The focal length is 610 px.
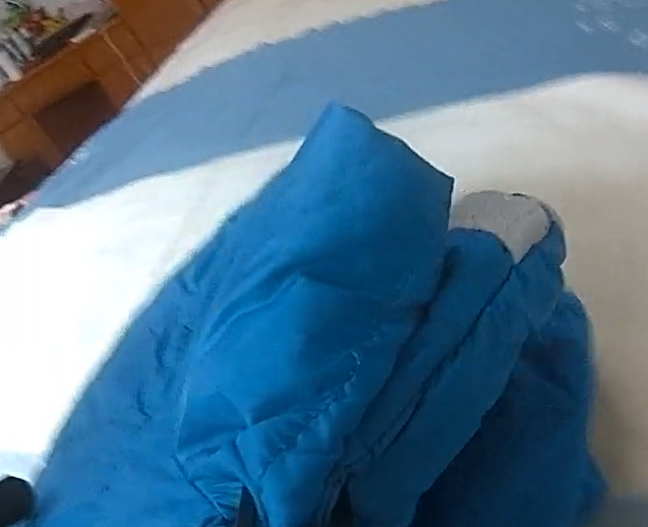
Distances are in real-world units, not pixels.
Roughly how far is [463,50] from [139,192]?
0.399m

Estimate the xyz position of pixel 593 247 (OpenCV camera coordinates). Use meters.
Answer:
(0.161, -0.013, 0.338)

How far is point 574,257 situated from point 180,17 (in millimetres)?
2345

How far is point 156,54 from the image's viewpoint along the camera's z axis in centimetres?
246.5

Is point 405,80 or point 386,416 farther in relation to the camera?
point 405,80

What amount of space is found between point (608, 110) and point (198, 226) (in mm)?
375

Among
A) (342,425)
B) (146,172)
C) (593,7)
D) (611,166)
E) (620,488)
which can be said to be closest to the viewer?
(342,425)

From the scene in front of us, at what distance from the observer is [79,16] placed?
9.579ft

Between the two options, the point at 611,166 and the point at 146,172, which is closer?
the point at 611,166

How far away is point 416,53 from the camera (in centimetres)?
63.5

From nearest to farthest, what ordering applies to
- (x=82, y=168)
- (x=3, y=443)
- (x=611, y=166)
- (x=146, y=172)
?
(x=611, y=166)
(x=3, y=443)
(x=146, y=172)
(x=82, y=168)

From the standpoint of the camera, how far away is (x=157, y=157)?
2.399ft

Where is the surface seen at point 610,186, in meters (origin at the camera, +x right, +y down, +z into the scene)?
(0.188, -0.055, 0.368)

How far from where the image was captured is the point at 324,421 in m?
0.113

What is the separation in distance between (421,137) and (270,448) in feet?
1.412

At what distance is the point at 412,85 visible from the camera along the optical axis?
1.919 feet

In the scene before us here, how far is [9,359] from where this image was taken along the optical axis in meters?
0.559

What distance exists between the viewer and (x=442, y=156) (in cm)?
47.1

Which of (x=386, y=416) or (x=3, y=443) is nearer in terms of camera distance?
(x=386, y=416)

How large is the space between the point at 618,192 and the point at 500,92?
7.11 inches

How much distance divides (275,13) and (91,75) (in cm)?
189.8

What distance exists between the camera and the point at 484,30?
2.012ft

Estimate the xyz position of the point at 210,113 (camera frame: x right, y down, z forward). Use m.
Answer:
(-0.144, -0.197, 0.764)
